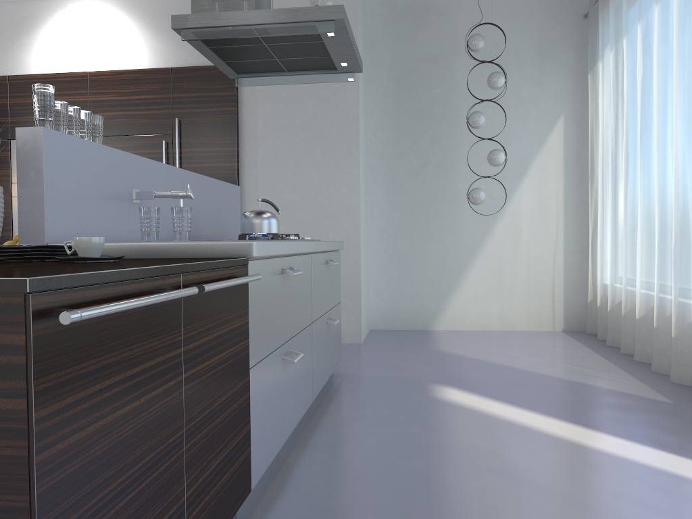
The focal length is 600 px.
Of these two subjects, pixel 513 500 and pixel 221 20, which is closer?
pixel 513 500

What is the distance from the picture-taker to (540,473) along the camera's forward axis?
7.60 ft

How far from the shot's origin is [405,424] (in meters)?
2.96

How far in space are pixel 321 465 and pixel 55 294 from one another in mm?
1725

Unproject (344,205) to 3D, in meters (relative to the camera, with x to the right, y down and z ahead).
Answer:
(-0.01, -0.48, 5.31)

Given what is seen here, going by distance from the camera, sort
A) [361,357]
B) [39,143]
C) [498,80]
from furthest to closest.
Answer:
[498,80] > [361,357] > [39,143]

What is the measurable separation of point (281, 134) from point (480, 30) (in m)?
2.31

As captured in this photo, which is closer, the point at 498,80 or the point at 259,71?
the point at 259,71

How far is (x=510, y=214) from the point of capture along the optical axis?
5.97 metres

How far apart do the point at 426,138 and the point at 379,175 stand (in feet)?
1.96

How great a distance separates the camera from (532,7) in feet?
19.3

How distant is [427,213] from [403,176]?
45 cm

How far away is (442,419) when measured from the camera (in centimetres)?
302

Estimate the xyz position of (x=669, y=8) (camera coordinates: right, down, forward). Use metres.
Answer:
(2.10, -1.63, 3.89)

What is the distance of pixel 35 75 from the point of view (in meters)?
5.58

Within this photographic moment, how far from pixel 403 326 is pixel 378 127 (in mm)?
2047

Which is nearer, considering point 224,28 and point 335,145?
point 224,28

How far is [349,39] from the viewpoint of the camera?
334 cm

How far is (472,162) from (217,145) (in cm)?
250

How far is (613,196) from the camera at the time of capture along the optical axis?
16.1 ft

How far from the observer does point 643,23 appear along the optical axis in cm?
424

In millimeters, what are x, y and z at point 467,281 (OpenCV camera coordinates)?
(1230, 222, 6044)

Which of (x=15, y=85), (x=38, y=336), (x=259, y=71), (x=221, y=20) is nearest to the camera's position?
(x=38, y=336)
